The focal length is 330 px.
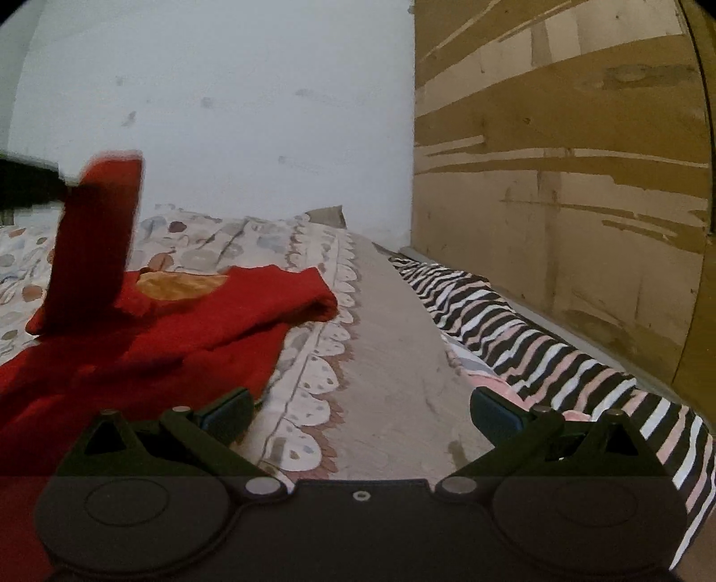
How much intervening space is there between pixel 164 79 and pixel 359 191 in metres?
1.14

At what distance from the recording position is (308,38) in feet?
3.89

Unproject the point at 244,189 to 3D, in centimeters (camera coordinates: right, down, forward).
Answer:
(-52.6, -53.3, 136.7)

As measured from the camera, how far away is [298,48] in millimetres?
1197

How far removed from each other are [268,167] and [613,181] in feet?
4.34

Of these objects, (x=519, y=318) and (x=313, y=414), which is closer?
(x=313, y=414)

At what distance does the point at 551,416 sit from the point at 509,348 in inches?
14.29

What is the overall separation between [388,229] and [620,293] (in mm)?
1179

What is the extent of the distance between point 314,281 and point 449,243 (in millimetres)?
848

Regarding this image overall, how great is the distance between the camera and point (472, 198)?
1000 mm

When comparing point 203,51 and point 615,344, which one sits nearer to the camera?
point 615,344

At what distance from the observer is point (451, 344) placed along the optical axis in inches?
17.09

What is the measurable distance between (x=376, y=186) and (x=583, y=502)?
1.56 meters

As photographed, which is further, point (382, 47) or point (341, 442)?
point (382, 47)

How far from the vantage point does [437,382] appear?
298 mm

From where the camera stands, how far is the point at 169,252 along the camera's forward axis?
56.6 centimetres

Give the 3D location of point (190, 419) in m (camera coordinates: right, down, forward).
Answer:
(-0.052, 0.034, 0.089)

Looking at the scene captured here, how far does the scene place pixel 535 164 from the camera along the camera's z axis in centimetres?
68.1

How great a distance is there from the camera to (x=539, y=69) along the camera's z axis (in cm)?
57.8

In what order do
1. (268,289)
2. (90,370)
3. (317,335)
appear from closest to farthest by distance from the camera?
(90,370), (317,335), (268,289)

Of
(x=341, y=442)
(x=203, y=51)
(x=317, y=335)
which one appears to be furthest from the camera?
(x=203, y=51)

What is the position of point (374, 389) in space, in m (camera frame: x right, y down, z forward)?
(0.010, 0.067, 0.273)

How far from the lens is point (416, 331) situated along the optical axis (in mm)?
427
